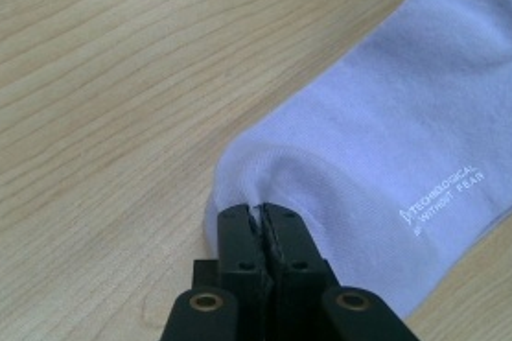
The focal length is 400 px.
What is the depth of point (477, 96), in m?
0.160
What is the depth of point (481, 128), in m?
0.160
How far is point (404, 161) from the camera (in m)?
0.151
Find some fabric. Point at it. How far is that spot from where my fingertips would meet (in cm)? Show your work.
Where the fingertips would meet: pixel (247, 242), depth ≈ 11.4 cm
Fabric: pixel (444, 126), depth ≈ 16.0 cm
Ahead = object depth − fingertip depth = 16.0 − 11.4 = 4.6 cm
Right of the fingertips ≈ 8.3 cm
Down from the fingertips ≈ -4.4 cm
Distance = √(ahead² + right² + down²) = √(4.6² + 8.3² + (-4.4)²) = 10.5 cm
